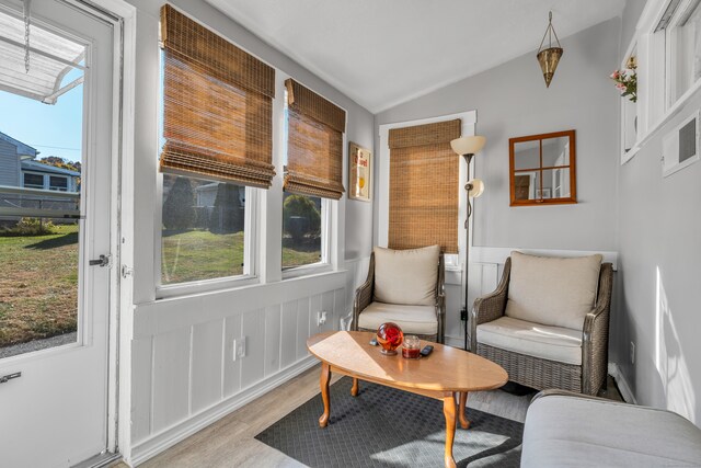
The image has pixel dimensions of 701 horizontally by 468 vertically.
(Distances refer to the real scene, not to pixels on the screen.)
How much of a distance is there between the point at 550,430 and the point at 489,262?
2.35 metres

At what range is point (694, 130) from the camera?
1.29m

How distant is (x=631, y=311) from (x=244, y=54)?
3027 mm

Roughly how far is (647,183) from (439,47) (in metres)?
1.76

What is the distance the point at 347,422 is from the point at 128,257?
1466mm

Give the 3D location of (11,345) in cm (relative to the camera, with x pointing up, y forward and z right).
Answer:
(-45, 140, -136)

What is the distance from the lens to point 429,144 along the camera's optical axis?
11.4 feet

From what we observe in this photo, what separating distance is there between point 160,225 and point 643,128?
277cm

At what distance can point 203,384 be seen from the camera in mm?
1977

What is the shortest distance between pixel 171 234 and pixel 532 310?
253 centimetres

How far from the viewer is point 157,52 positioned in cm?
173

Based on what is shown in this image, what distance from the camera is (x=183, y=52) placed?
5.97 feet

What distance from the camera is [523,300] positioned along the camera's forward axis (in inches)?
106

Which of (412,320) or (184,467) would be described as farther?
(412,320)

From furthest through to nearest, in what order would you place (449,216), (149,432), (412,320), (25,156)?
(449,216) → (412,320) → (149,432) → (25,156)

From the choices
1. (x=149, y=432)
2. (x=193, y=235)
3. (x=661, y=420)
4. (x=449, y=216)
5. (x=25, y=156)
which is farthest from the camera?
(x=449, y=216)

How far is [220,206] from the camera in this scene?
86.3 inches

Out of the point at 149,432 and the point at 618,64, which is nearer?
the point at 149,432

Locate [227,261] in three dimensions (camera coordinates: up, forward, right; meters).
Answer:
(-0.18, 2.26, -0.80)

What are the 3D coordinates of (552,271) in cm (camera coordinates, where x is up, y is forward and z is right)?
(-28, 264, 153)

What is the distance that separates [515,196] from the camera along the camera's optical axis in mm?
3119

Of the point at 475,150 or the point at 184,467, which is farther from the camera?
the point at 475,150

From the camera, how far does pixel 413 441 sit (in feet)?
6.01
